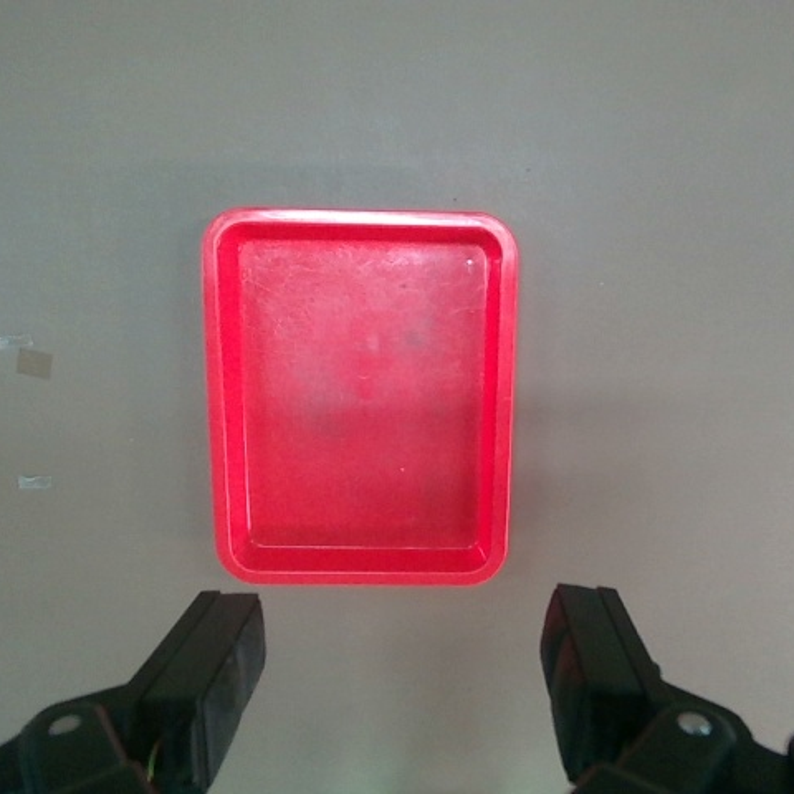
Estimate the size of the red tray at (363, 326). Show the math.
Physical size ~ 32.8 cm
Edge pixels: (360, 212), (360, 583)
Size in the image = 583 - 212 = 371 px
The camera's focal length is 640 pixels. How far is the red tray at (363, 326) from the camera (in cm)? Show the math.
Depth = focal length * physical size / size in the image = 640 * 32.8 / 371 = 56.6 cm
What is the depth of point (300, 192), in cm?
55.1
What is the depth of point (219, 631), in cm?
18.5
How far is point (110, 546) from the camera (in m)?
0.605
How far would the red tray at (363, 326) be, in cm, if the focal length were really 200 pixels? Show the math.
Depth = focal length * physical size / size in the image = 200 * 32.8 / 371 = 17.7 cm
